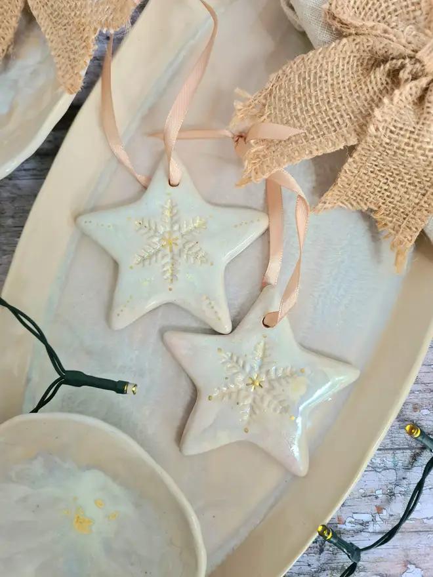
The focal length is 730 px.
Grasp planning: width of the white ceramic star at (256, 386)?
About 68 mm.
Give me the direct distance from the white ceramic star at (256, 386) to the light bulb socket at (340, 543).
roughly 77 mm
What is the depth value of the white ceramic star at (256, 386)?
Its depth is about 292 mm.
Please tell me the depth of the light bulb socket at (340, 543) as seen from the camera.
Approximately 304 mm.
